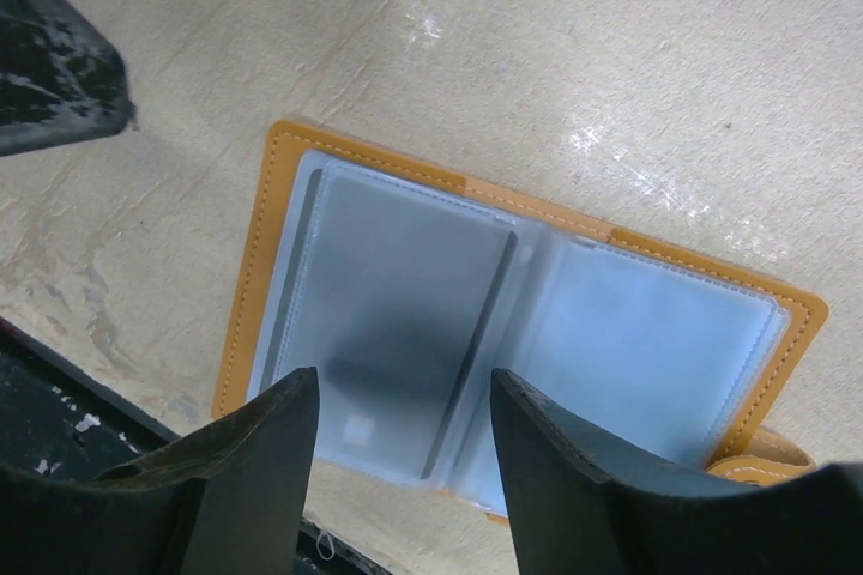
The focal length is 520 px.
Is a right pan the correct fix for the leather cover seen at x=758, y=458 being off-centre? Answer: Yes
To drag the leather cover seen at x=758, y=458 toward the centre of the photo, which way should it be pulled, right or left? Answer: Left
